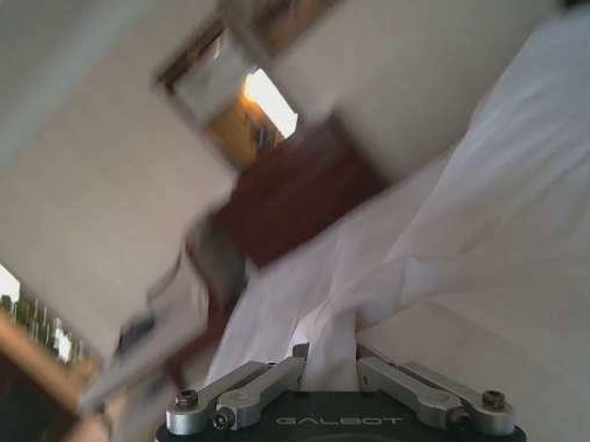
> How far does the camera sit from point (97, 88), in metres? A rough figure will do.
3.47 m
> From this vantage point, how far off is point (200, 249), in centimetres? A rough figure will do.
313 cm
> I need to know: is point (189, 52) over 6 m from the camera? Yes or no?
no
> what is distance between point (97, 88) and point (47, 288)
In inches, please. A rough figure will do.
73 in
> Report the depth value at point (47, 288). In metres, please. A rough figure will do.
4.09 m
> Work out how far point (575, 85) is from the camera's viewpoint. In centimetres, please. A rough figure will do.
82 cm
